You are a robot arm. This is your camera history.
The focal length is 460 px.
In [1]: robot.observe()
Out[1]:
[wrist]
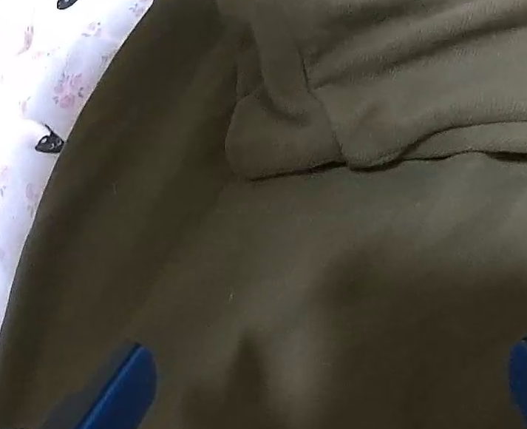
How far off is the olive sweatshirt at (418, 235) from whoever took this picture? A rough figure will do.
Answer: about 18 cm
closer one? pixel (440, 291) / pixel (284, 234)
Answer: pixel (440, 291)
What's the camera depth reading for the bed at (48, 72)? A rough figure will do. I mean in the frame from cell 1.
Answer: about 33 cm
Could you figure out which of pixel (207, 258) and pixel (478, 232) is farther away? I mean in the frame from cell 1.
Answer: pixel (207, 258)
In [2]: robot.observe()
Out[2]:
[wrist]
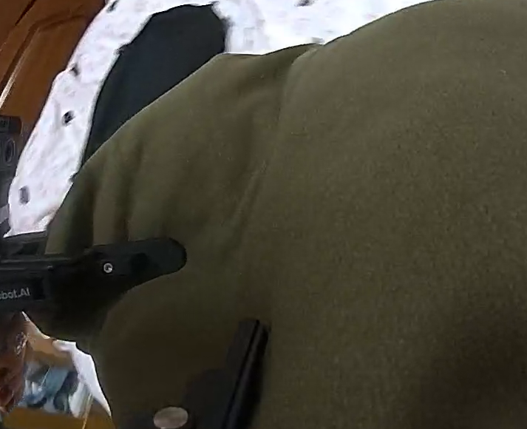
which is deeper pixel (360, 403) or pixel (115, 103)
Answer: pixel (115, 103)
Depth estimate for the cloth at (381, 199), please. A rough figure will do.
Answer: about 8 cm
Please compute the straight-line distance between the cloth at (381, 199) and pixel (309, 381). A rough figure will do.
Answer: about 4 cm
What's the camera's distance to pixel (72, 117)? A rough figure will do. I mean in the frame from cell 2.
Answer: about 87 cm
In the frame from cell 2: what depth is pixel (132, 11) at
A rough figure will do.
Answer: about 84 cm
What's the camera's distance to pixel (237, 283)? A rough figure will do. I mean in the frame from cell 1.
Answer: about 21 cm
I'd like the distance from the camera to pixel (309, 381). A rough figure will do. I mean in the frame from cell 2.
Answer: about 8 cm
